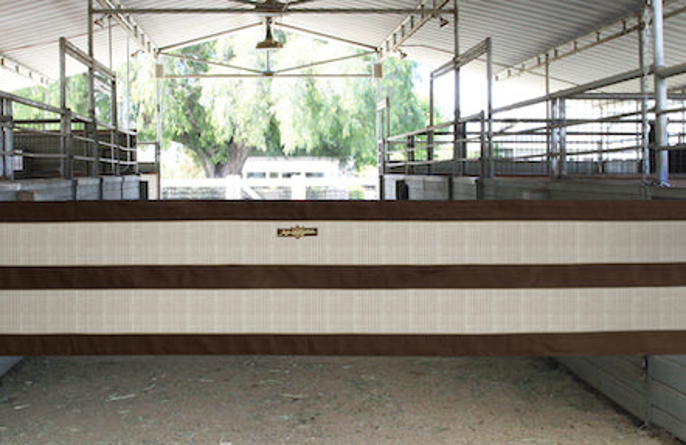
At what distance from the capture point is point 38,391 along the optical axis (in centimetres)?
630

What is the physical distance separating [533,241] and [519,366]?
140 inches

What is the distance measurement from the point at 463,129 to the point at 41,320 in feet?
26.6

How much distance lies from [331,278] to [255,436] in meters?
1.74

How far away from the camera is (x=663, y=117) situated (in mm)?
5173

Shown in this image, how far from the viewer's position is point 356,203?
3.84m

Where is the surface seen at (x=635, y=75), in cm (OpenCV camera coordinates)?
(166, -83, 575)

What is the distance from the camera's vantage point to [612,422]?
5614 millimetres

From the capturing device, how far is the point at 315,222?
12.6 feet

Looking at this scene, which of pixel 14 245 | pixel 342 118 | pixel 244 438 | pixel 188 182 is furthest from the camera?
pixel 342 118

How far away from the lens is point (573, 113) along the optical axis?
23252 mm

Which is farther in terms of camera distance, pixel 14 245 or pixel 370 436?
pixel 370 436

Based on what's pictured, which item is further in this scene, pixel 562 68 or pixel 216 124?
pixel 216 124

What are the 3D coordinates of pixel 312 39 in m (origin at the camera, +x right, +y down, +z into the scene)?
(-1.00, -5.93, 32.33)

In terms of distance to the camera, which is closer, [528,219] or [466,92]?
[528,219]

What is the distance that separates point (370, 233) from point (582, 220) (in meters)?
0.84

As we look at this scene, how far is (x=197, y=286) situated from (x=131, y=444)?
1.66 metres

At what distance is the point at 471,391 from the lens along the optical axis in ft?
20.9

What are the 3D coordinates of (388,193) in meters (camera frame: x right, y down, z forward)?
(0.78, -0.50, 16.97)

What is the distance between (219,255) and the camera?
381cm

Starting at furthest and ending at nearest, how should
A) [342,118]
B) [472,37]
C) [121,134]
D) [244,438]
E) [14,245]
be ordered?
[342,118] → [472,37] → [121,134] → [244,438] → [14,245]

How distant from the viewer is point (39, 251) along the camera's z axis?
3787mm

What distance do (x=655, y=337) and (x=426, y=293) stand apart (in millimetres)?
928
